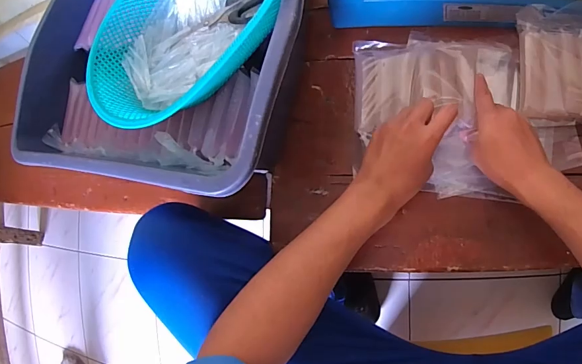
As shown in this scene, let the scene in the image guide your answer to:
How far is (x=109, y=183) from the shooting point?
24.85 inches

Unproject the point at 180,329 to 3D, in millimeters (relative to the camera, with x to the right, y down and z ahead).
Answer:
(-130, 156, 415)

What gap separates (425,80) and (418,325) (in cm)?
48.2

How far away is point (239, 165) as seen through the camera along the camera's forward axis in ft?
1.283

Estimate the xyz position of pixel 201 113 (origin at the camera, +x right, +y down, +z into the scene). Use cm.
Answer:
(-11.9, -8.5, 51.1)

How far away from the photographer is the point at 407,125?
0.401 m

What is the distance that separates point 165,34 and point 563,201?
21.27 inches

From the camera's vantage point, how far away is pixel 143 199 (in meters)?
0.610

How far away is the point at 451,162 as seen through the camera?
0.476 metres

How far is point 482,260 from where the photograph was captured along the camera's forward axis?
17.37 inches

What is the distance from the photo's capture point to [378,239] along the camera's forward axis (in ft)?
1.604

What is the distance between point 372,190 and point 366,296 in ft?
1.174

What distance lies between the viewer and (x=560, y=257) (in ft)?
1.357

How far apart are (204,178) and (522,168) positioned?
320mm

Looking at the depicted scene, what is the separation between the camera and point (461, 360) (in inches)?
18.14

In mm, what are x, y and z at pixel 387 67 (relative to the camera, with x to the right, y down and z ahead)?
(118, -144, 486)

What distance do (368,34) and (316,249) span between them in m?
0.310

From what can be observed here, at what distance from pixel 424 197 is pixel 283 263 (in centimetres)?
19.9
